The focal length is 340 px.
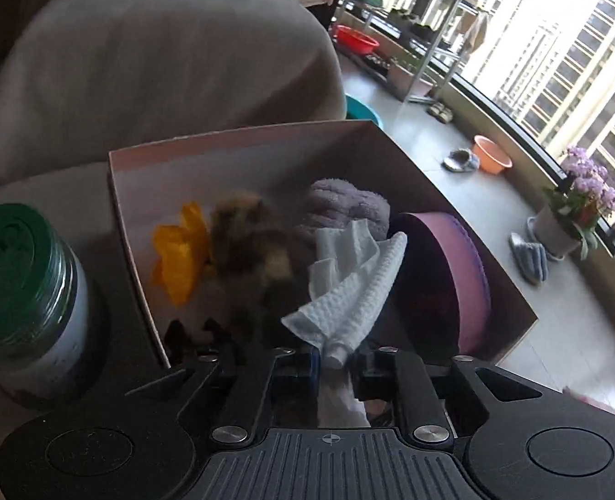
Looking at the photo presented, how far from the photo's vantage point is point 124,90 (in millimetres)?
191

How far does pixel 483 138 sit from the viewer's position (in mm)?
1723

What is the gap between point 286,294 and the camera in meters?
0.168

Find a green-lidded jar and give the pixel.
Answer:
(13, 280)

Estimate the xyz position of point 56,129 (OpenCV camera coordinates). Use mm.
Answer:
(-176, -83, 181)

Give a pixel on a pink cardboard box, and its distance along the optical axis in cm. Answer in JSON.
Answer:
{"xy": [237, 136], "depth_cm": 19.3}

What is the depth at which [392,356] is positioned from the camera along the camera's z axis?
0.097 metres

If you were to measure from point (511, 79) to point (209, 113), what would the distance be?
2.246 metres

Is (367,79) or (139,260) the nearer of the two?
(139,260)

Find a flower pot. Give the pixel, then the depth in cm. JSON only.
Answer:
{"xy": [558, 225], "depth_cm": 124.9}

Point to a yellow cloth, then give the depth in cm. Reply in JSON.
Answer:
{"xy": [178, 257], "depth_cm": 17.4}

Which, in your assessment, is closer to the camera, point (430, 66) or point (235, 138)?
point (235, 138)

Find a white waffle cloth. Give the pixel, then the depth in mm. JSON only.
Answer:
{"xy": [356, 289], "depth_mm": 144}

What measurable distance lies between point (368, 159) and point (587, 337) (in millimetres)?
1522

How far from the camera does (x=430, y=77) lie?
1.926 metres

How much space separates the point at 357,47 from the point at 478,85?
87.3cm

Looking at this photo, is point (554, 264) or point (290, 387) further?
point (554, 264)

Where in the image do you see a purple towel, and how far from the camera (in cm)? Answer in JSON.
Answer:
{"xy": [347, 202], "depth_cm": 20.3}

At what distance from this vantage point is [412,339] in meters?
0.214

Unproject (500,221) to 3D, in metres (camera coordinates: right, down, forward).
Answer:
(0.877, -0.135, 1.393)

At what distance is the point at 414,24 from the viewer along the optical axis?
5.327 feet

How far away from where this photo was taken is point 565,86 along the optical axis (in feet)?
4.753

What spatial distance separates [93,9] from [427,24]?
2221mm
